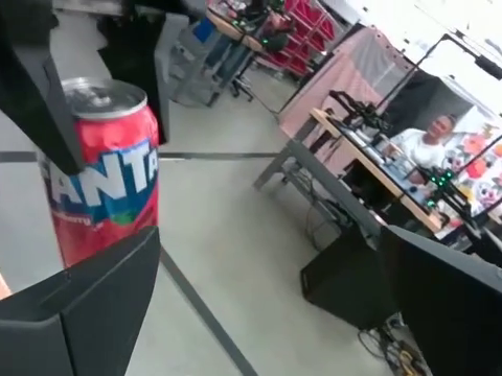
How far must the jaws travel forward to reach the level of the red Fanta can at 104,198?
roughly 0.065 meters

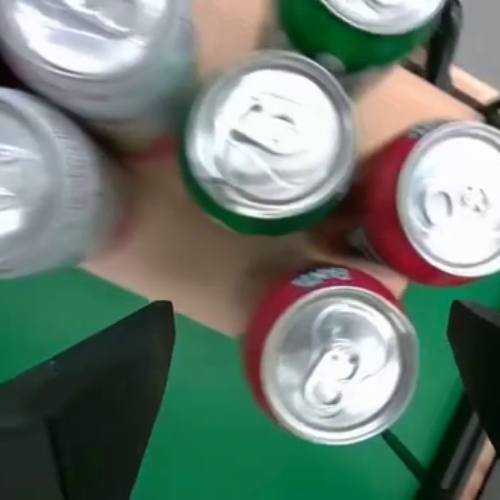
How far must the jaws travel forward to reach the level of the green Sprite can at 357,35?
roughly 0.070 meters

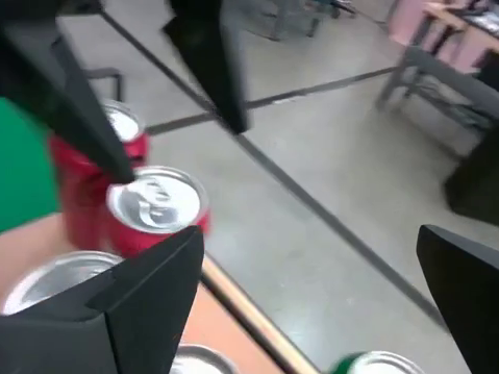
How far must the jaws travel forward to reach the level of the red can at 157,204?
roughly 0.088 meters

